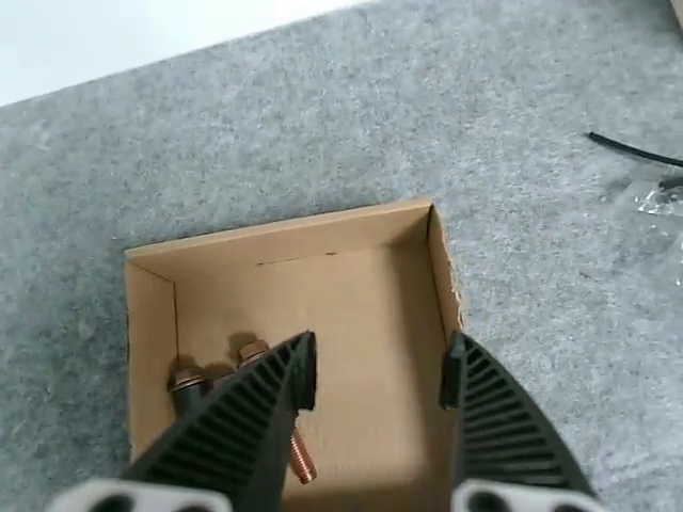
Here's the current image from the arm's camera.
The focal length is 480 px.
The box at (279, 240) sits 24.2 cm from the camera.
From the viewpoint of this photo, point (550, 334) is 25.4 cm away.
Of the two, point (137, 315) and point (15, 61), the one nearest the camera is point (137, 315).
